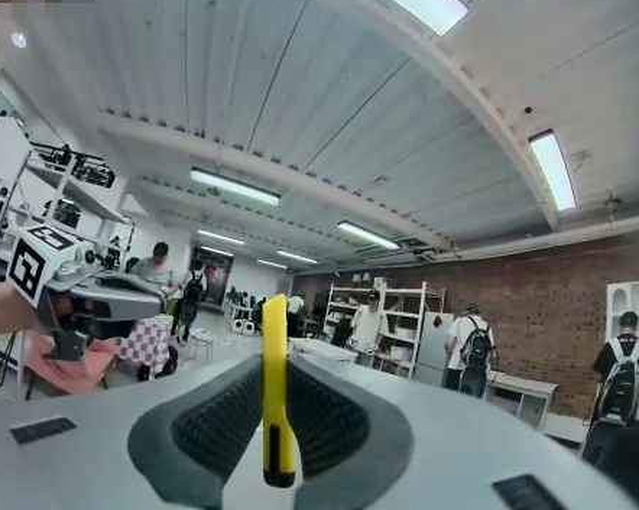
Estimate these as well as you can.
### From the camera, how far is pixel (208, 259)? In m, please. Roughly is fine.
5.6 metres

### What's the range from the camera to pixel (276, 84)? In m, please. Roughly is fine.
1.6 metres

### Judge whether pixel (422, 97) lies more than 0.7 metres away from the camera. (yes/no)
yes

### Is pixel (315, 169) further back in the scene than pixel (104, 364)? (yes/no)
yes

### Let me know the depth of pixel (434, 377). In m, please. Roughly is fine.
3.2 metres

